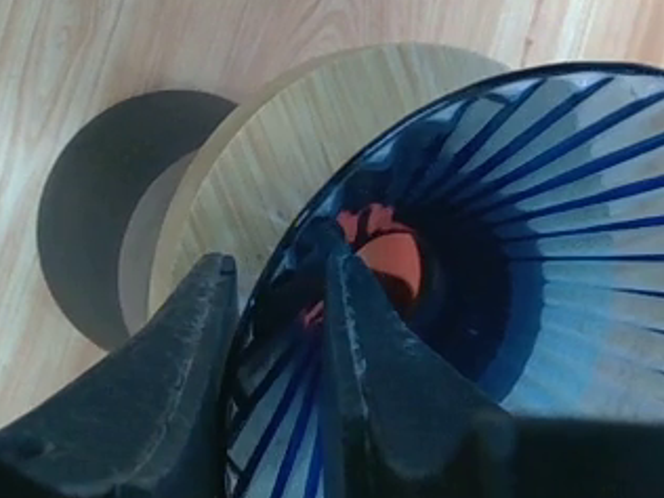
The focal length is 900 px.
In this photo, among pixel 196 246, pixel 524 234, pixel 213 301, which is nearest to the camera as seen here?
pixel 213 301

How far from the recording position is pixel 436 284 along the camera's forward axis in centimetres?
18.2

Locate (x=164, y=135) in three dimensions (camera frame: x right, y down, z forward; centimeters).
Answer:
(-5.4, -3.6, 28.4)

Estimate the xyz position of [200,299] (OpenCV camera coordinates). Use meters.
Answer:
(-0.018, 0.007, 0.121)

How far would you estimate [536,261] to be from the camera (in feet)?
0.582

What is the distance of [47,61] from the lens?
0.273 meters

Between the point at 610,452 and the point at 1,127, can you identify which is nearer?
the point at 610,452

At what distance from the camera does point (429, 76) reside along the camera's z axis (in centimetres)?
16.8

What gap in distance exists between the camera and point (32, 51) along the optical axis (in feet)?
0.887

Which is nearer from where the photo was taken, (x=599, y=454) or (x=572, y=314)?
(x=599, y=454)

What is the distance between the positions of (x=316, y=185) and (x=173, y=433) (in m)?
0.082

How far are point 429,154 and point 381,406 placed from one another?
0.072m

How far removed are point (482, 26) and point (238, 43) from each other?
9.9cm

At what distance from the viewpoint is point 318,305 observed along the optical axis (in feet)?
0.479

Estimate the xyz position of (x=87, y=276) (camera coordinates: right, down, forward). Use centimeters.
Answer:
(-7.8, 0.8, 28.5)

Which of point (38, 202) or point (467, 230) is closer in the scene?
point (467, 230)

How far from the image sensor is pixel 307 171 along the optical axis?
159mm

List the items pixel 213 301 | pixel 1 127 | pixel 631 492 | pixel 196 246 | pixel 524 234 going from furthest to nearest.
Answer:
pixel 1 127
pixel 524 234
pixel 196 246
pixel 213 301
pixel 631 492

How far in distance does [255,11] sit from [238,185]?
0.532 feet

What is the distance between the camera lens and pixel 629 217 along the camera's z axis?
165 millimetres

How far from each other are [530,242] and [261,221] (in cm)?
5.4

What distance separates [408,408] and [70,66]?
0.730 feet

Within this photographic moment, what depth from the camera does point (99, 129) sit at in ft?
0.917
